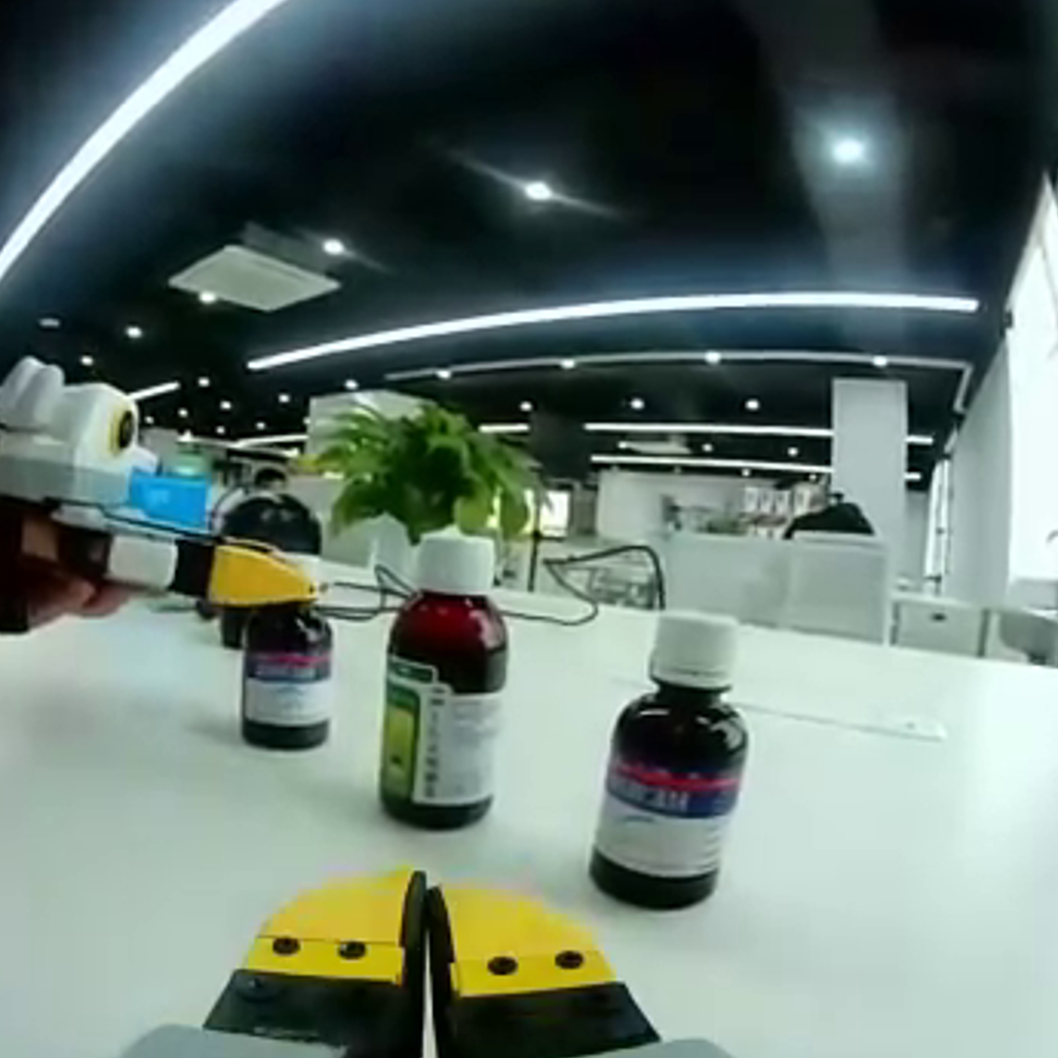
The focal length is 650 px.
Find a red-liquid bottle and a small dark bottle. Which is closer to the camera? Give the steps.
Red-liquid bottle: pixel (446, 694), depth ≈ 23.8 cm
Small dark bottle: pixel (286, 685), depth ≈ 31.0 cm
Compare the depths: 23.8 < 31.0
Closer: red-liquid bottle
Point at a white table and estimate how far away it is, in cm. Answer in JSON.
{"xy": [53, 884], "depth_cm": 16.2}
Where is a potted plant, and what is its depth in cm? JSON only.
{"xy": [421, 461], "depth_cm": 96.5}
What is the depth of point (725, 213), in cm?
286.8
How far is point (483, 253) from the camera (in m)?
3.71
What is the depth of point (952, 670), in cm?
64.3
